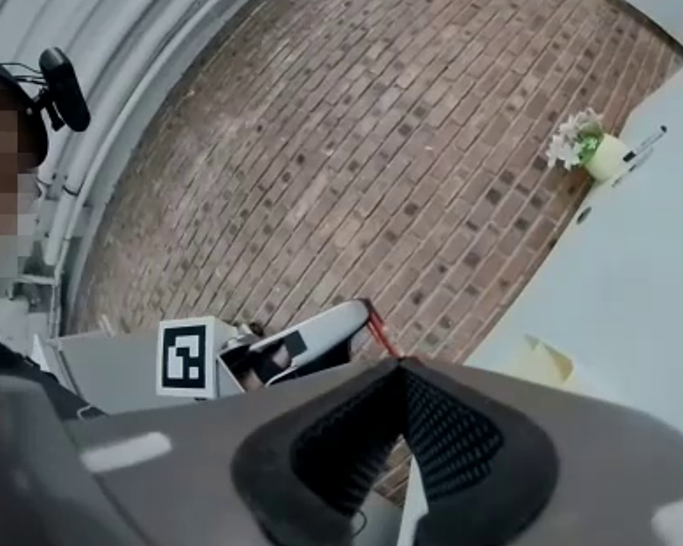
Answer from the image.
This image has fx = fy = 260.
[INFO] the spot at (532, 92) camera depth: 22.6 in
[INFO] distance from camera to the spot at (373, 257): 31.2 in
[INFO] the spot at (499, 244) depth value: 26.0 in
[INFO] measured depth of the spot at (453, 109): 26.5 in
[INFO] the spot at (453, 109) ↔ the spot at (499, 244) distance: 17.7 in
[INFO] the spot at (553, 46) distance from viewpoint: 20.4 in
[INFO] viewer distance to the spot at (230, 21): 38.8 in
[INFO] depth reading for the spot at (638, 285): 9.0 in
